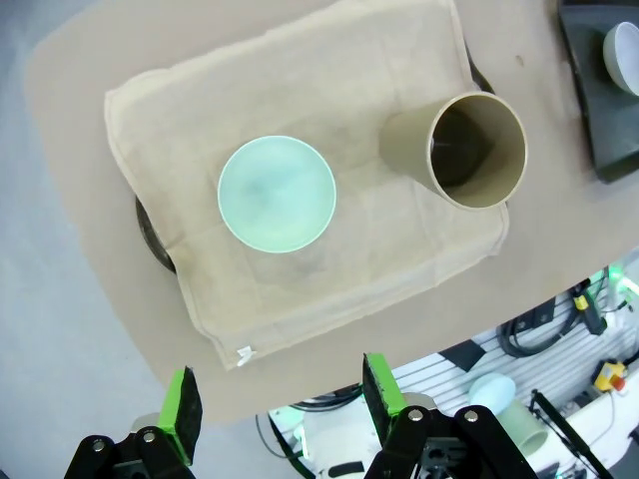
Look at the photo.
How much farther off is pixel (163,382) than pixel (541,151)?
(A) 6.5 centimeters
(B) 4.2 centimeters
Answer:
A
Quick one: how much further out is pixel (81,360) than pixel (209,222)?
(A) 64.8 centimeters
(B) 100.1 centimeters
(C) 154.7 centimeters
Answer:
B
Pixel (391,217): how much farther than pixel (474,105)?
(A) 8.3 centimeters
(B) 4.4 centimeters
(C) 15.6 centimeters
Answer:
C
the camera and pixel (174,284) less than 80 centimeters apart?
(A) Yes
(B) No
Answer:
A
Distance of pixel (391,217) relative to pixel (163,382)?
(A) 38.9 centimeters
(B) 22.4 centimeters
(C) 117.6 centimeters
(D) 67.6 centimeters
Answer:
A
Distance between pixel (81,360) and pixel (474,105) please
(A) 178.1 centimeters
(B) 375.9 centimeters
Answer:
A
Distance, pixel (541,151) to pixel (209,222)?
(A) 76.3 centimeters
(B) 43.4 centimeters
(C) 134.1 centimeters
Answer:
B
